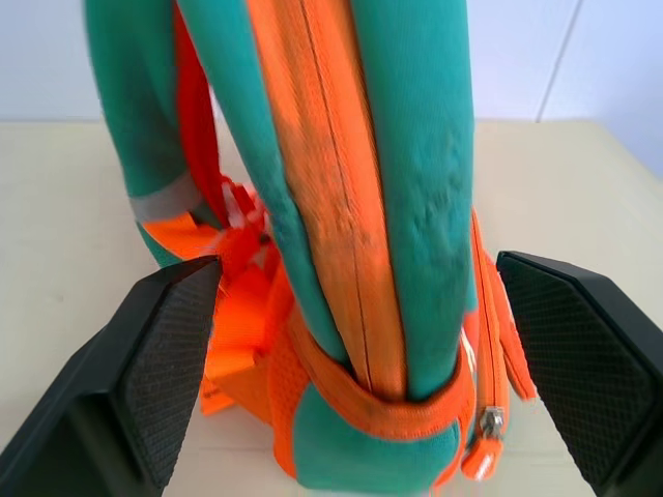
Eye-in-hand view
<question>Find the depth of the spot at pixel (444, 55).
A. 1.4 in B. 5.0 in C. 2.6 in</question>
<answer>C.</answer>
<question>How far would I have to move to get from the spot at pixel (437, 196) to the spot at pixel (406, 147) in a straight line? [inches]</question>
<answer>0.4 in.</answer>
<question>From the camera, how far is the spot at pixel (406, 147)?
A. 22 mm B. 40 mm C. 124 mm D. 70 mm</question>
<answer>D.</answer>
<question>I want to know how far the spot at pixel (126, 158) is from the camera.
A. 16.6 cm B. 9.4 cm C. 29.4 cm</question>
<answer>A.</answer>
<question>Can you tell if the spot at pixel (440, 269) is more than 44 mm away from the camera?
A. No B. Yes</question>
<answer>B.</answer>
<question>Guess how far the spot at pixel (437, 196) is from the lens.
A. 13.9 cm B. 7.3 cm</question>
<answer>B.</answer>
